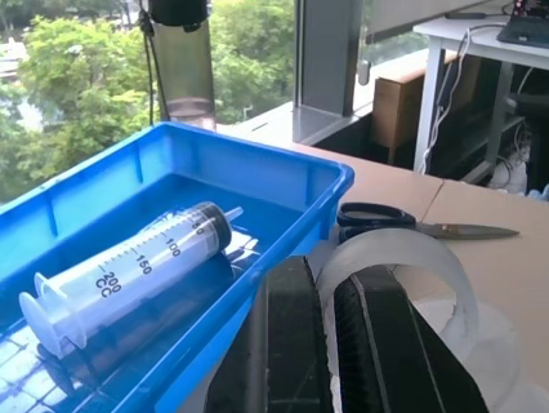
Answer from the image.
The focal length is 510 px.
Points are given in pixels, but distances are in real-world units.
**What's the straight distance from pixel (371,314) over to pixel (416,322)?**
0.6cm.

**What is the distance between the camera and pixel (193,198)?
(1) 29.5cm
(2) 54.7cm
(3) 101.6cm
(4) 15.9cm**
(2) 54.7cm

**Report the depth value at pixel (383,329).
(1) 6.9cm
(2) 4.1cm
(3) 2.5cm**
(1) 6.9cm

**Report the depth value at pixel (208,194).
(1) 121.2cm
(2) 55.5cm**
(2) 55.5cm

**Is pixel (508,17) nearer the camera than pixel (416,322), or is it the reverse?
(1) pixel (416,322)
(2) pixel (508,17)**
(1) pixel (416,322)

**depth from camera for pixel (371,314)
(1) 13.4cm
(2) 7.2cm**
(2) 7.2cm

